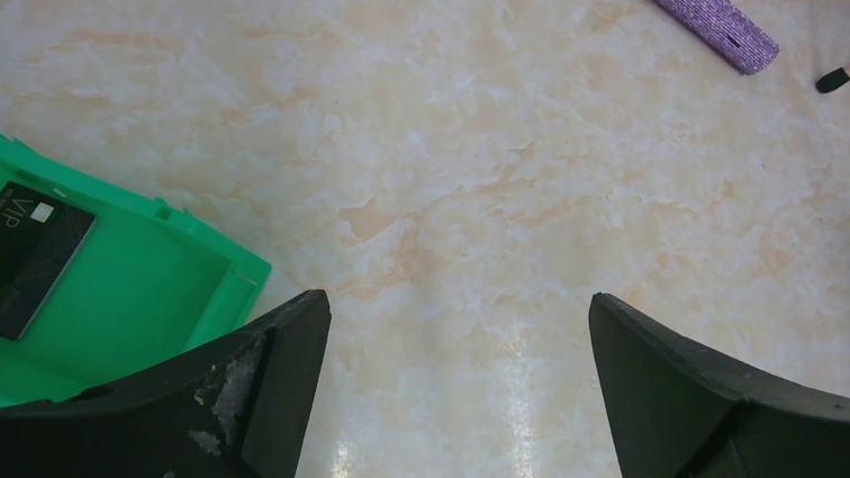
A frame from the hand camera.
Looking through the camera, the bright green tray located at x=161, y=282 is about 31.8 cm away.
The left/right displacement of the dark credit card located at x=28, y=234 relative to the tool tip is 26.5 cm to the left.
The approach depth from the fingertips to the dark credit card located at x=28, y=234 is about 11.4 cm.
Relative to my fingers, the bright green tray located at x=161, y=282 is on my left.
